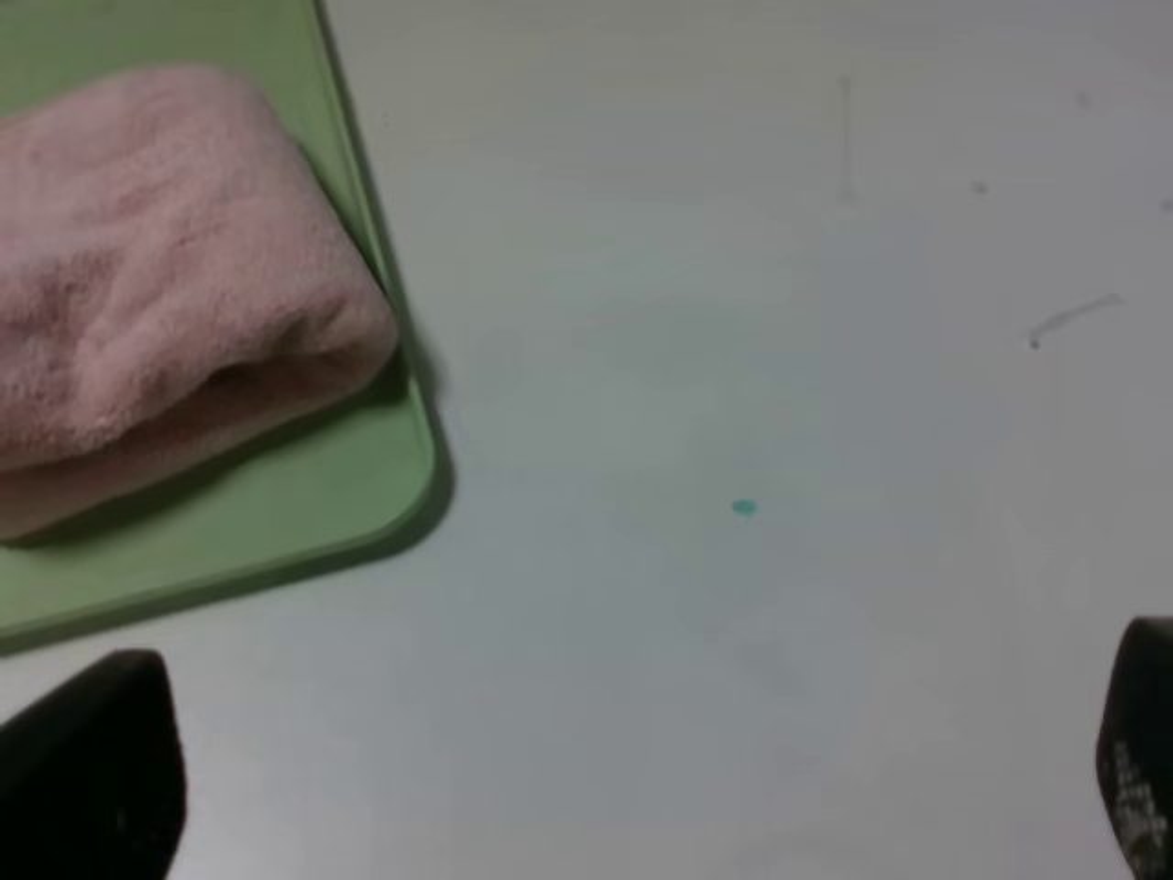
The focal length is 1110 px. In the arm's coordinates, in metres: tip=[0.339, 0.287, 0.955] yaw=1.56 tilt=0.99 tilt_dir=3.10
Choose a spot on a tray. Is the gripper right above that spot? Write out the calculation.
Tray: at (312, 505)
Where the gripper would land: below the image
Error right in the image ≈ -0.090 m
Error up in the image ≈ 0.150 m
Image right, in the arm's axes = (cos(yaw), sin(yaw)) = (cos(1.56), sin(1.56)) = (0.011, 1.000)
Image up, in the arm's axes = (-sin(yaw), cos(yaw)) = (-1.000, 0.011)
Move = error right × image right + error up × image up = -0.090 × (0.011, 1.000) + 0.150 × (-1.000, 0.011) = (-0.151, -0.088) m
Target = tip + move = (0.339, 0.287) + (-0.151, -0.088) = (0.188, 0.199) m
Distance to move = √((-0.151)² + (-0.088)²) = 0.175 m
Lined up (within 0.02 m)? 0.175 ≥ 0.02, so no
